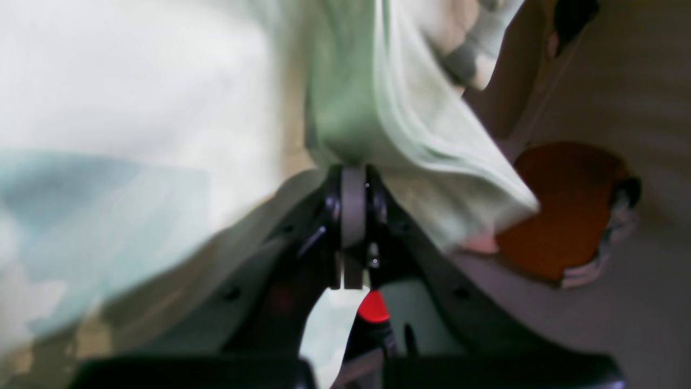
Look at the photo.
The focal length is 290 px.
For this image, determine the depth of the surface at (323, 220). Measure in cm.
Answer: 8.9 centimeters
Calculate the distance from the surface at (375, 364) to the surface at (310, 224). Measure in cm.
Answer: 10.9 centimeters
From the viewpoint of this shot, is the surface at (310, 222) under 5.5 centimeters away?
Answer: no
